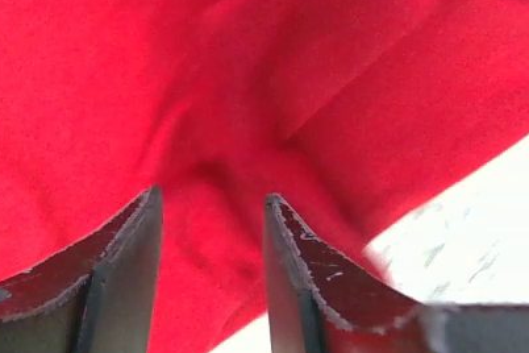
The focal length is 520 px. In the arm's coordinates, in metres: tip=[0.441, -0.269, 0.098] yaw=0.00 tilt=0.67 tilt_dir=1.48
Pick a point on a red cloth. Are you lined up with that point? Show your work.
Red cloth: at (71, 15)
Spot straight below the gripper: (208, 147)
Offset right in the picture ≈ -0.052 m
Offset up in the picture ≈ 0.055 m
Picture right, in the arm's axes = (cos(yaw), sin(yaw)) = (cos(0.00), sin(0.00)) = (1.000, 0.000)
Picture up, in the arm's axes = (-sin(yaw), cos(yaw)) = (0.000, 1.000)
Move = offset right × picture right + offset up × picture up = -0.052 × (1.000, 0.000) + 0.055 × (0.000, 1.000) = (-0.052, 0.055) m
New position = tip + move = (0.441, -0.269) + (-0.052, 0.055) = (0.389, -0.214) m
Distance to move = √((-0.052)² + 0.055²) = 0.076 m
Lined up (within 0.02 m)? 0.076 ≥ 0.02, so no
